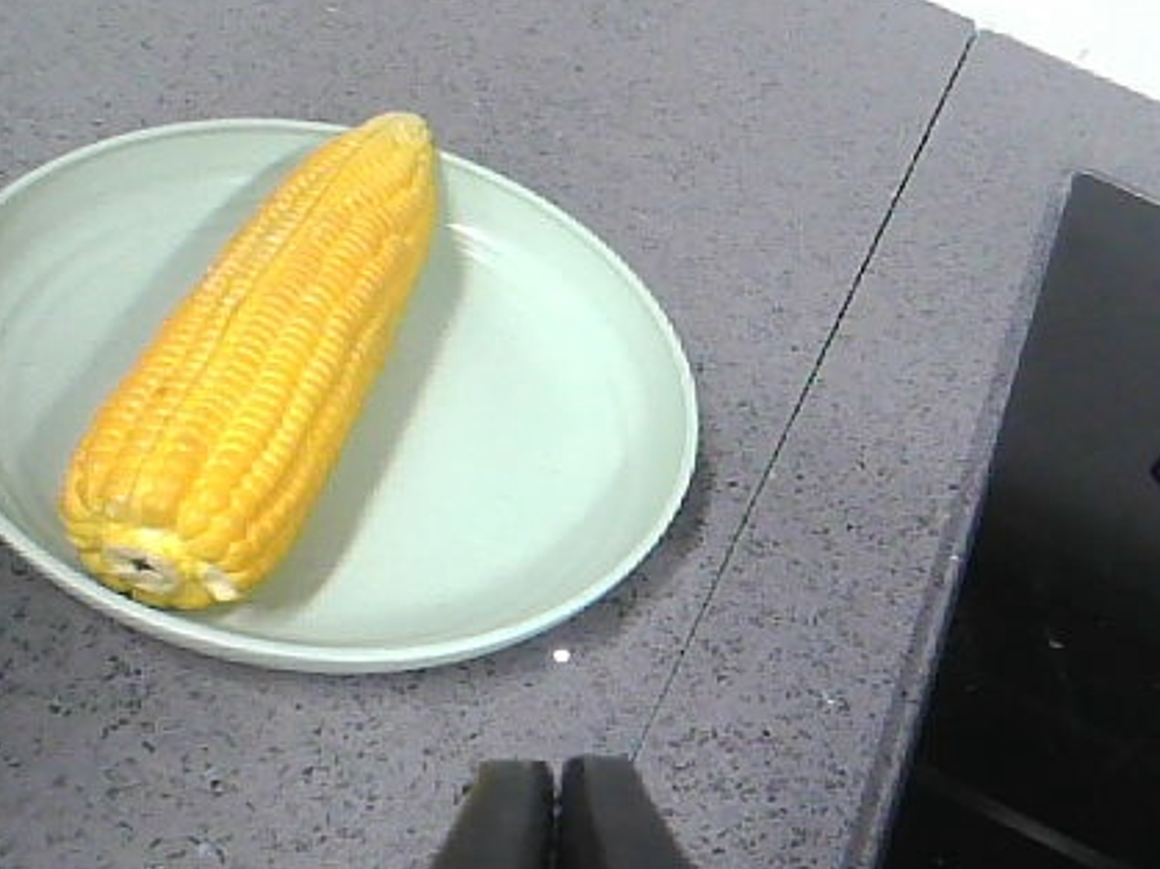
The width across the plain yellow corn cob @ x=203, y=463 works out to 5 centimeters.
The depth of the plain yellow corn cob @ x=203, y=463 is 30 centimeters.
